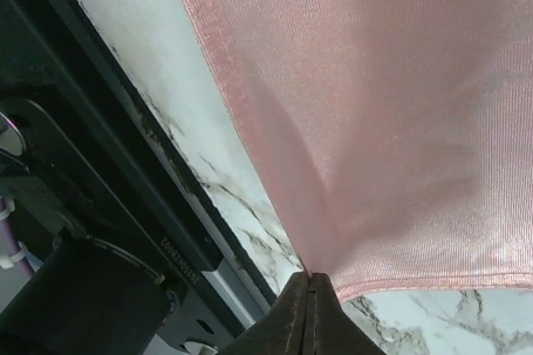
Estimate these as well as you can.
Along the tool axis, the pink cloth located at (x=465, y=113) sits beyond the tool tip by 1.4 cm.
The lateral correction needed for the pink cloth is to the right.
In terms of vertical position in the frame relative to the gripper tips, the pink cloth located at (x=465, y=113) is further up.
